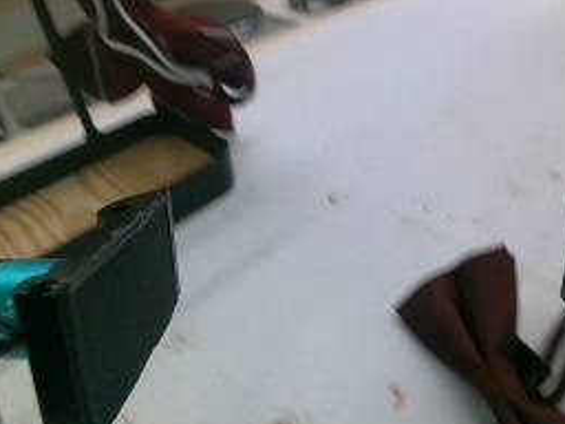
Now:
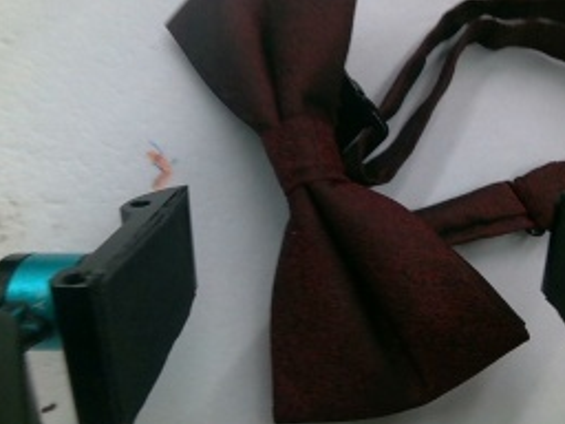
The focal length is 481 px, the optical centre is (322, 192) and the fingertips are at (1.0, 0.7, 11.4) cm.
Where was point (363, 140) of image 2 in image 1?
[533, 375]
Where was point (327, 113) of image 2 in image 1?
[511, 360]
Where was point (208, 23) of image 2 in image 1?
[425, 306]
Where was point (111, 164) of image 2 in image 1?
[367, 394]
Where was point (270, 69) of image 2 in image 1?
[470, 331]
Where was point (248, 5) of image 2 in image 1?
[453, 296]
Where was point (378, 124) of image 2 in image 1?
[542, 366]
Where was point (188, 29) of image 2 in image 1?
[412, 311]
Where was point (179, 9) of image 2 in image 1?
[404, 300]
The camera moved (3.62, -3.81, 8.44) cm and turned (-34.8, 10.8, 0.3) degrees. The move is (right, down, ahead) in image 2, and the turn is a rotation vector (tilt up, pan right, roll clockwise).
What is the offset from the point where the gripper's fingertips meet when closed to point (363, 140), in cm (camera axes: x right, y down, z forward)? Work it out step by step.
In image 1: (533, 375)
Lens distortion: small
Without the rotation = (533, 375) rotated by (34.8, -10.8, -0.3) degrees = (425, 69)
Parallax in y = 69 - 140 = -71 px
Pixels from centre = 69 - 192 = -123 px
Depth = (focal length * move down - pixels from centre * move ahead) / parallax = (481 * (-3.81) - (-123) * 8.44) / (-71) = (-1832.61 - (-1038.12)) / (-71) = -794.49 / (-71) = 11.2 cm
Right of the camera = (x - centre x) * depth / focal length = (363 - 322) * 11.2 / 481 = 1.0 cm
Down from the camera = (y - centre y) * depth / focal length = (140 - 192) * 11.2 / 481 = -1.2 cm
From the fingertips = (right, down, depth) - fingertips = (1.0, -1.2, 11.2) - (1.0, 0.7, 11.4) = (0.0, -1.9, -0.2) cm
Is that point where the fingertips would close? no
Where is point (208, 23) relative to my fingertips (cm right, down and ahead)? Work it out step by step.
In image 1: (425, 306)
Lens distortion: small
Without the rotation = (425, 306) rotated by (34.8, -10.8, -0.3) degrees = (332, 2)
Parallax in x = 332 - 208 = 124 px
Pixels from centre = 332 - 322 = 10 px
Depth = (focal length * move right - pixels from centre * move ahead) / parallax = (481 * 3.62 - 10 * 8.44) / 124 = (1741.22 - 84.4) / 124 = 1656.82 / 124 = 13.4 cm
Right of the camera = (x - centre x) * depth / focal length = (208 - 322) * 13.4 / 481 = -3.2 cm
Down from the camera = (y - centre y) * depth / focal length = (23 - 192) * 13.4 / 481 = -4.7 cm
From the fingertips = (right, down, depth) - fingertips = (-3.2, -4.7, 13.4) - (1.0, 0.7, 11.4) = (-4.2, -5.4, 2.0) cm
Is that point where the fingertips would close? no
